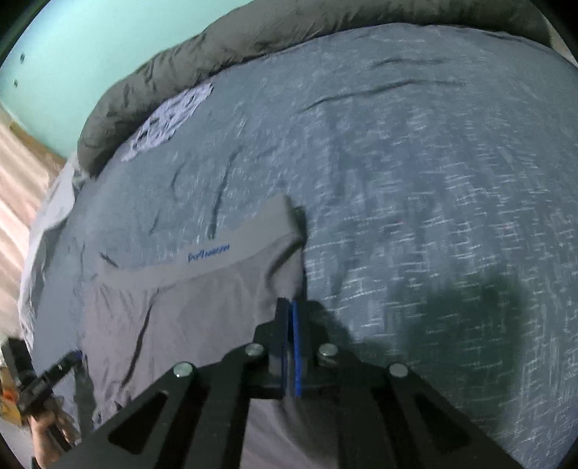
Looking at point (314,177) and point (463,316), what sits nearer the lens is point (463,316).
From where the picture was taken, point (223,89) is about 0.42 meters away.
Measured from the camera, point (101,214) is 0.40 meters away.
